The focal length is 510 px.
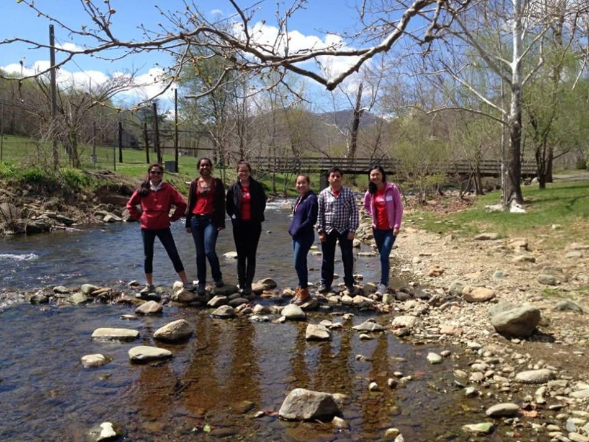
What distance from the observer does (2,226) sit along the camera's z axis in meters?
15.2

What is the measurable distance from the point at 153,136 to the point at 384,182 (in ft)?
161

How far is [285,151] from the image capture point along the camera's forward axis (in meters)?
37.7

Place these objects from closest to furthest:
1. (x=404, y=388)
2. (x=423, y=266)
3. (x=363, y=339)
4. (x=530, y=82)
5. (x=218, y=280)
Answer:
(x=404, y=388), (x=363, y=339), (x=218, y=280), (x=423, y=266), (x=530, y=82)

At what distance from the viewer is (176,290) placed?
851 centimetres

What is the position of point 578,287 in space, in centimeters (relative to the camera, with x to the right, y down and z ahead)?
(430, 100, 772)

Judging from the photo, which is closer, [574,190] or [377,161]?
[574,190]

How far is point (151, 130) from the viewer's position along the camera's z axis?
156ft

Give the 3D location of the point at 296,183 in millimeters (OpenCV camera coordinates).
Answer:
(38, -565, 7664)

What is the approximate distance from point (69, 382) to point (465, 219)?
1410cm

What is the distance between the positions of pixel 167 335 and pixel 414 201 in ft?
69.1

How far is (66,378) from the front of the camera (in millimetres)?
5159

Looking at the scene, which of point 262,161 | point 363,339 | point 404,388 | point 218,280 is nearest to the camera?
point 404,388

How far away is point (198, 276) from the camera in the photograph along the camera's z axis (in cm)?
801

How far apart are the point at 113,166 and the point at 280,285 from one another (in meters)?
21.7

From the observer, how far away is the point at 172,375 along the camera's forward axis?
5230mm

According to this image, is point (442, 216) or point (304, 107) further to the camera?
point (304, 107)

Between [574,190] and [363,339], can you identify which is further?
[574,190]

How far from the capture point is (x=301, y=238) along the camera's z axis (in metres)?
7.69

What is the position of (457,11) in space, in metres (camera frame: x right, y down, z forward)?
(1.58, -2.03, 4.95)

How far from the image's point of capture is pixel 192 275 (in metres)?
10.1

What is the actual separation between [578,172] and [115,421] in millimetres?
43378

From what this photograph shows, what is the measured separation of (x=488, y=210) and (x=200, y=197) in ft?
42.7
